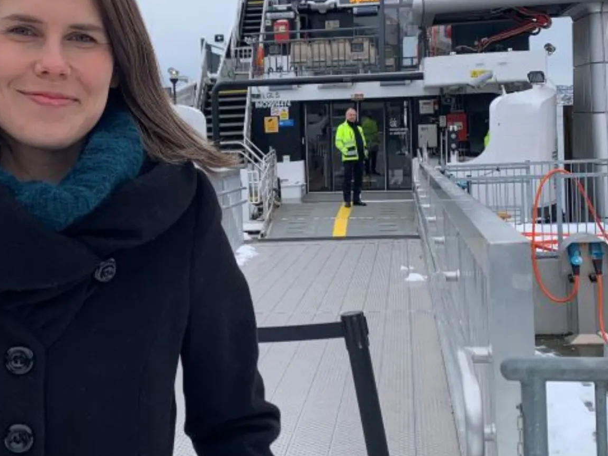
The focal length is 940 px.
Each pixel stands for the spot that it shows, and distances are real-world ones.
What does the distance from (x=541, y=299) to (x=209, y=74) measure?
14.0 meters

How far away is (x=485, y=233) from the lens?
3.03 m

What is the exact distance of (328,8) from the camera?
85.3ft

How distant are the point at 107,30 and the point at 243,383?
0.69m

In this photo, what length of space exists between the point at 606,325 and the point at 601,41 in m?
6.40

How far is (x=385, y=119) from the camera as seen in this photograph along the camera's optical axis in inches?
920

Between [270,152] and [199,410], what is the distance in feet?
60.1

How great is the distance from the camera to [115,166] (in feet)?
5.28

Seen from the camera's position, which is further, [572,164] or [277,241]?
[572,164]

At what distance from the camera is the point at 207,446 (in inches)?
68.7

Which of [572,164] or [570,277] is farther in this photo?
[572,164]

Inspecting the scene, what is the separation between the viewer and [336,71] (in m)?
23.0

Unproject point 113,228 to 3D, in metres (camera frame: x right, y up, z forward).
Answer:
(-0.31, 0.00, 1.53)

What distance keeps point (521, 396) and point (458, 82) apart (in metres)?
18.2

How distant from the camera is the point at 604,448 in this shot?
2.32 metres

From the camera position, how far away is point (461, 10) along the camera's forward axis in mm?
17841

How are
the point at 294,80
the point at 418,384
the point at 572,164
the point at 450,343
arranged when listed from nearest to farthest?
the point at 450,343 → the point at 418,384 → the point at 572,164 → the point at 294,80

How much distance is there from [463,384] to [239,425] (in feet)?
5.47

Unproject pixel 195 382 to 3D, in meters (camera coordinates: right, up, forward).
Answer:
(-0.20, -0.28, 1.70)

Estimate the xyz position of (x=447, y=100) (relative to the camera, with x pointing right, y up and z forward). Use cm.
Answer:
(350, 315, 2324)

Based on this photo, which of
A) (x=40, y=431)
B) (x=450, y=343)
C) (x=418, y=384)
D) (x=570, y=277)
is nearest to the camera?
(x=40, y=431)

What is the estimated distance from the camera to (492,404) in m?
2.92
